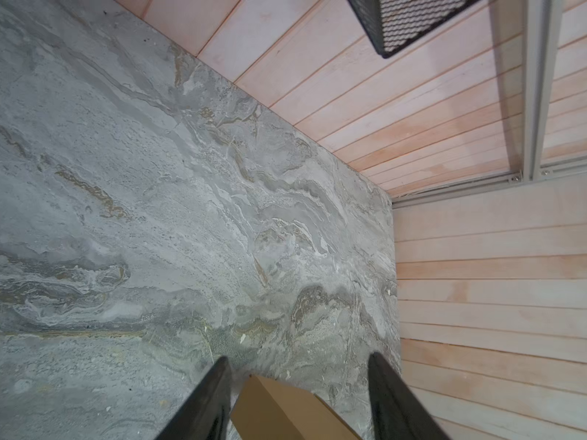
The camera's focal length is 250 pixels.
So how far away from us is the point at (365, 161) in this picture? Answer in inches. 25.7 inches.
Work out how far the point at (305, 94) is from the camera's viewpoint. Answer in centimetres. 43.9 centimetres.
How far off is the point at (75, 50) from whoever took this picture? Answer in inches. 10.3 inches.
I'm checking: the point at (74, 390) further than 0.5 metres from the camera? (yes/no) No.
